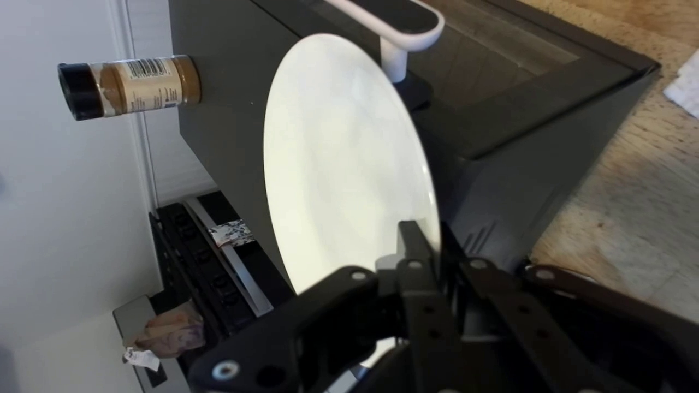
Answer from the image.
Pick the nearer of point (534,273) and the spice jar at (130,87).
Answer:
point (534,273)
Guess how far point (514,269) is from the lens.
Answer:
0.354 m
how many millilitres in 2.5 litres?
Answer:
2500 ml
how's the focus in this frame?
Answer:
A bit soft overall
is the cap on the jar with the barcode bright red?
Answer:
No, the cap is black.
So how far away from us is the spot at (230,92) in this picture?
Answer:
0.313 m
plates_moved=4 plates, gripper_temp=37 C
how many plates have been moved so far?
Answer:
4 plates
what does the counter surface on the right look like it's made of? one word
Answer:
Wood
